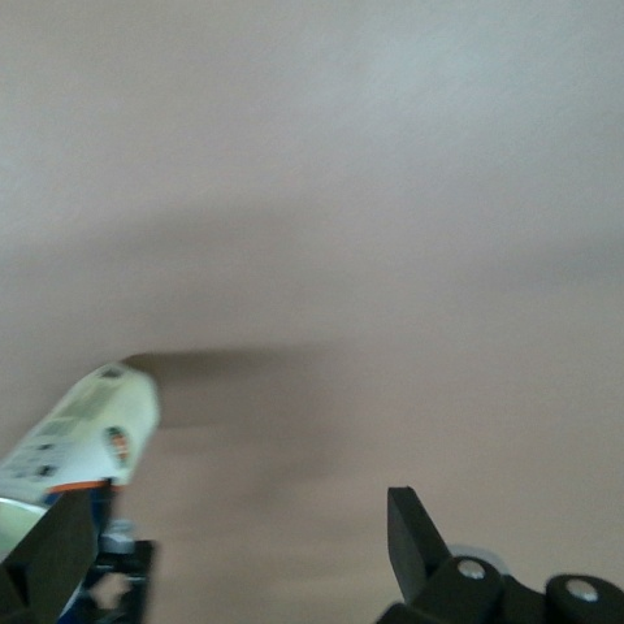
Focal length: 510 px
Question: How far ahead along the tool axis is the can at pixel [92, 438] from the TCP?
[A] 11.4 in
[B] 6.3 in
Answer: B

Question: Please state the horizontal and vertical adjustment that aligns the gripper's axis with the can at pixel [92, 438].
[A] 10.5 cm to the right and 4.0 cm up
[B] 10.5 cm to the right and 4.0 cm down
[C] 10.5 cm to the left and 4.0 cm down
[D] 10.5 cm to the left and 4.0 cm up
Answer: C

